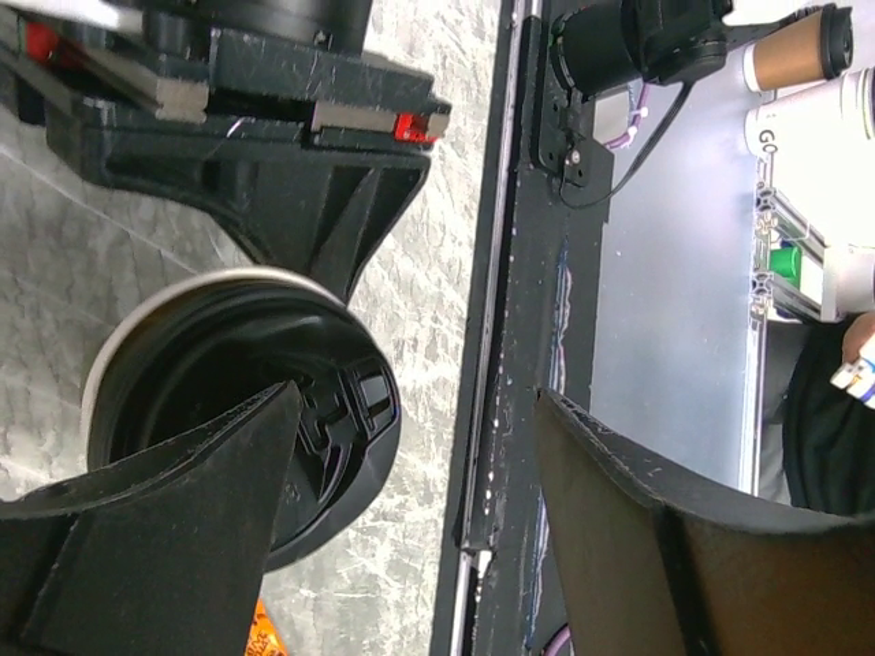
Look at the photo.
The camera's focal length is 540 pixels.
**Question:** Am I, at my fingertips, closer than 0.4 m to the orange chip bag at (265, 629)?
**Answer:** yes

